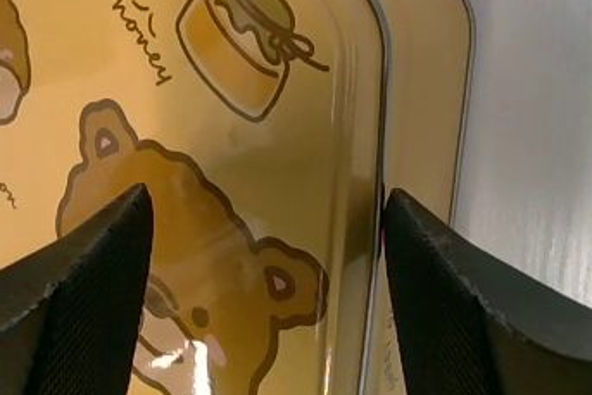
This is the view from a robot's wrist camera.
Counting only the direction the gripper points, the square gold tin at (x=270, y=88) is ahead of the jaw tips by 13 millimetres.
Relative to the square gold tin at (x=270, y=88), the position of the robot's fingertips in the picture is lower.
